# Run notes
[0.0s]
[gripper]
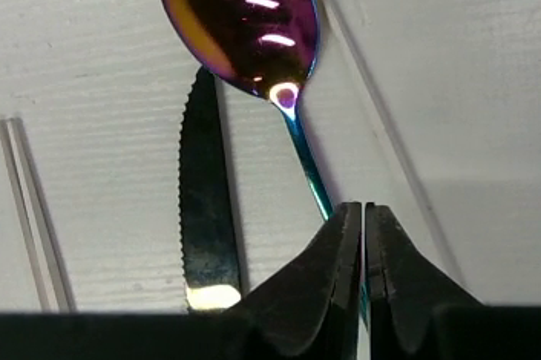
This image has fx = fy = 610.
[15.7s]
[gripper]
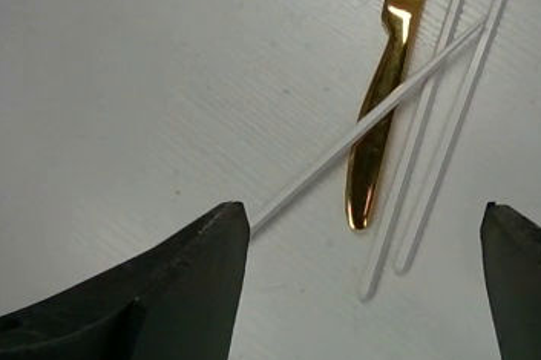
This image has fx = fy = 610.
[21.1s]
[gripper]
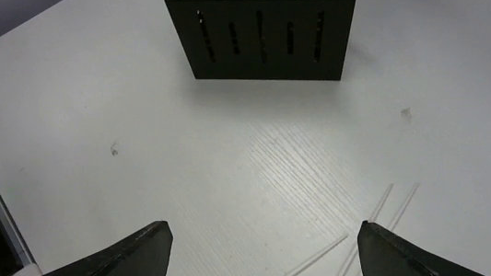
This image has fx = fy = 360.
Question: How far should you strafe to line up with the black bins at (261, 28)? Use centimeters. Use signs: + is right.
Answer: -0.3

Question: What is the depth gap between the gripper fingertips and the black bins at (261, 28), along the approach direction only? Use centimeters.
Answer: 29.1

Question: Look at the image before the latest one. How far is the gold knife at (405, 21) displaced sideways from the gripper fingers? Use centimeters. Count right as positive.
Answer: +2.0

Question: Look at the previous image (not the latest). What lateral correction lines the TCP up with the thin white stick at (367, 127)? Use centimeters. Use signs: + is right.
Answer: +0.2

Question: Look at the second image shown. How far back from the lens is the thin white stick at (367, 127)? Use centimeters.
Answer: 28.6

